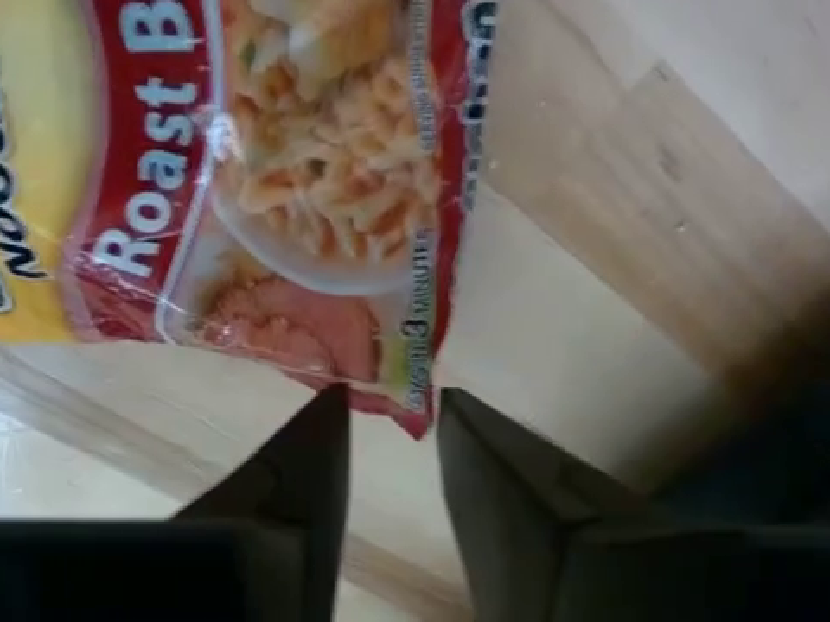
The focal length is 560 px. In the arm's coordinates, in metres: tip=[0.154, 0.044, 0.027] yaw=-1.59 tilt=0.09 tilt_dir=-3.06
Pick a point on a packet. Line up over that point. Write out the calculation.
Packet: at (184, 165)
Where the gripper would land: (398, 407)
Gap right in the image ≈ -0.036 m
Gap up in the image ≈ 0.047 m
Image right, in the arm's axes = (cos(yaw), sin(yaw)) = (cos(-1.59), sin(-1.59)) = (-0.019, -1.000)
Image up, in the arm's axes = (-sin(yaw), cos(yaw)) = (1.000, -0.019)
Move = gap right * image right + gap up * image up = -0.036 * (-0.019, -1.000) + 0.047 * (1.000, -0.019) = (0.048, 0.035) m
Goal = tip + move = (0.154, 0.044) + (0.048, 0.035) = (0.202, 0.079) m
Distance to move = sqrt(0.048^2 + 0.035^2) = 0.059 m
Lined up to begin with (within 0.02 m)? 0.059 >= 0.02, so no
